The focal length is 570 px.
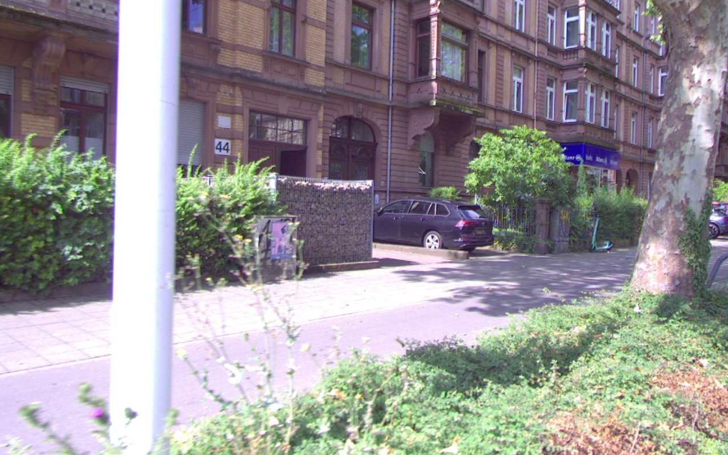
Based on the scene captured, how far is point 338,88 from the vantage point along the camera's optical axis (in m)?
18.3

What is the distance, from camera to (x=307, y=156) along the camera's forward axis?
58.3 feet

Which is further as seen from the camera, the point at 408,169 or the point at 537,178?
the point at 408,169

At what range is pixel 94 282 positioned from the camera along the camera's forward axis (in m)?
7.70

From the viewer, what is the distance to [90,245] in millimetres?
7362

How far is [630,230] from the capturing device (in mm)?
21013

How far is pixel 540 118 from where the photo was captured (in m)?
28.0

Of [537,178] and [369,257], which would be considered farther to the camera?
[537,178]

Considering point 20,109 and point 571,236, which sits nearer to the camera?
point 20,109

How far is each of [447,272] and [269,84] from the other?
810 cm

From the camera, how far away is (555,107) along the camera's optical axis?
96.7 feet

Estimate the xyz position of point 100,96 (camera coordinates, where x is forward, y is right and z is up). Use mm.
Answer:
(13957, -6482, 3111)

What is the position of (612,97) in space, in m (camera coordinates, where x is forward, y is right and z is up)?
(31.77, 14.04, 7.07)

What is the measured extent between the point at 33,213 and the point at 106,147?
22.2 feet

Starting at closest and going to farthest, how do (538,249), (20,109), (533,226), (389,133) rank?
(20,109) < (538,249) < (533,226) < (389,133)

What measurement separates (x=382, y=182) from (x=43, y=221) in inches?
552

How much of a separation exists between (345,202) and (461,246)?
4713 mm

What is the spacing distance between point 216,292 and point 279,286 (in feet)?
3.47

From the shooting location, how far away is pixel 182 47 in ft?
7.50

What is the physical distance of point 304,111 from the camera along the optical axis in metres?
17.3

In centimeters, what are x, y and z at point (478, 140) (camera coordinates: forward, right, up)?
(2033, 411, 299)

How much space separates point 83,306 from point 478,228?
10.2m

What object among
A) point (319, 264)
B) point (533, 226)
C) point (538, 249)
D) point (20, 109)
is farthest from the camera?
point (533, 226)
